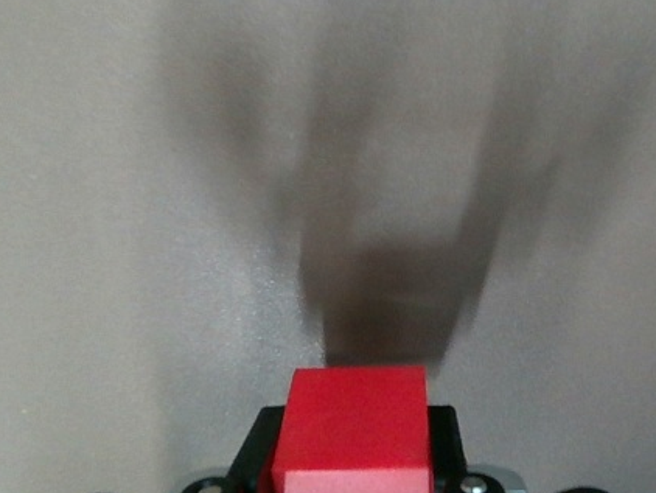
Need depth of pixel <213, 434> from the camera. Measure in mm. 211
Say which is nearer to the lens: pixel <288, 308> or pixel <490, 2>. pixel <490, 2>
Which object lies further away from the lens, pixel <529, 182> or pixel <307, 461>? pixel <529, 182>
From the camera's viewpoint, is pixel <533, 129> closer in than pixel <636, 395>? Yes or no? yes
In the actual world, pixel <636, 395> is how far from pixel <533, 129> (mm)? 100
